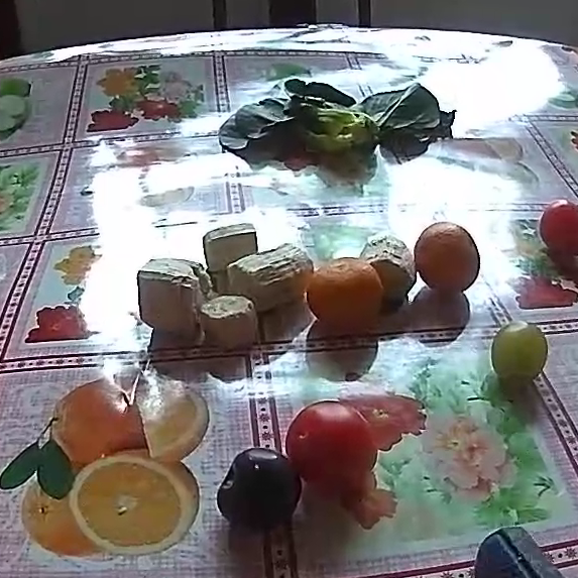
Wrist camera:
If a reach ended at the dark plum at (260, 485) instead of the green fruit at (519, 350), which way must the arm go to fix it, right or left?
right

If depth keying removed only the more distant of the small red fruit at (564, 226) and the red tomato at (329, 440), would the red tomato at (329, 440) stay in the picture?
yes

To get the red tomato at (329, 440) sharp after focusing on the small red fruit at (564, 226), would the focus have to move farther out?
no

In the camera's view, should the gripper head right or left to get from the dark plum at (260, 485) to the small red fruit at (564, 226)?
right

